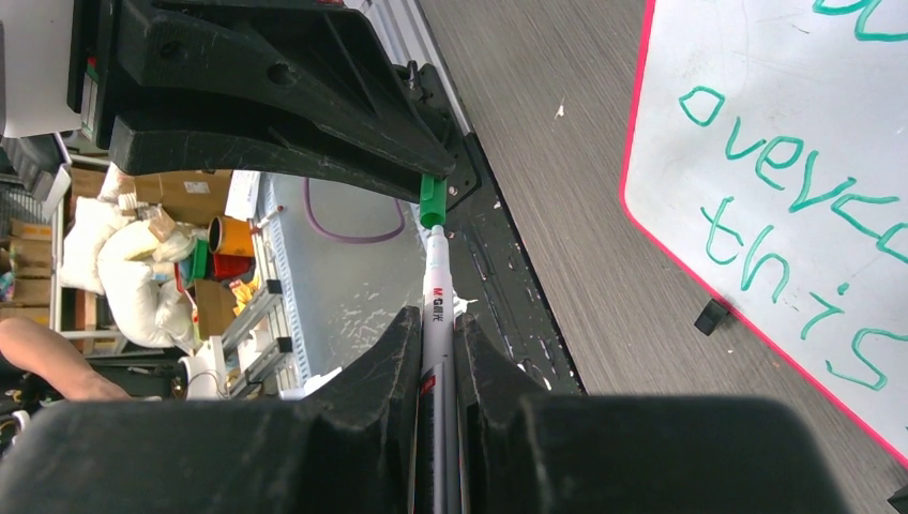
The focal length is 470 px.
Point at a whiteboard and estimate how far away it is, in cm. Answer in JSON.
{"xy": [765, 182], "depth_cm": 24.8}
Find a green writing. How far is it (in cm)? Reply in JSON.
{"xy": [701, 88], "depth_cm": 25.5}
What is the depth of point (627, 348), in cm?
40.4
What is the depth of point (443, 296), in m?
0.15
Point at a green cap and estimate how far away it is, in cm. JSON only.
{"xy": [433, 190], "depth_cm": 19.6}
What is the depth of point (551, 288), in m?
0.46
